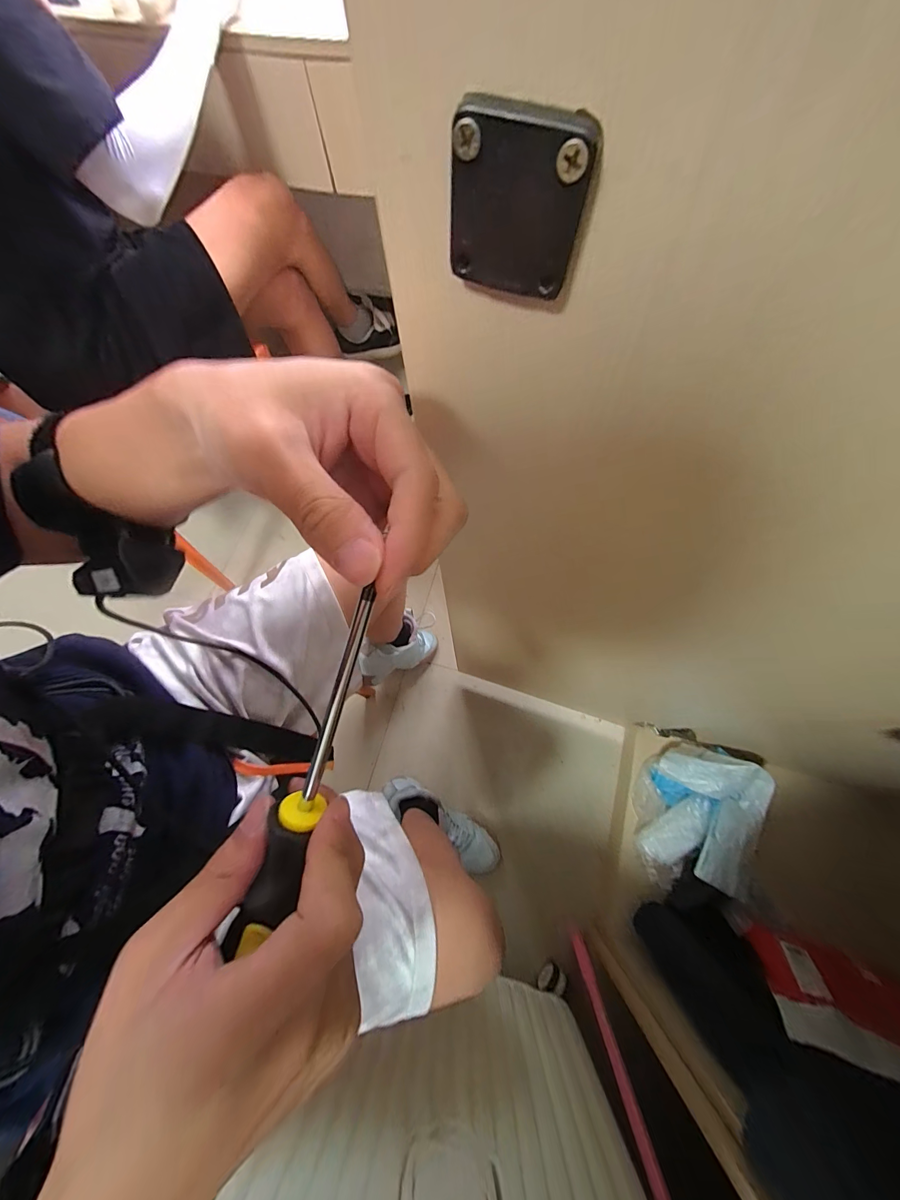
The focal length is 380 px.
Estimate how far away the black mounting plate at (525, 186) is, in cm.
10.1
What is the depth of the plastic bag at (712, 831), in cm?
73.1
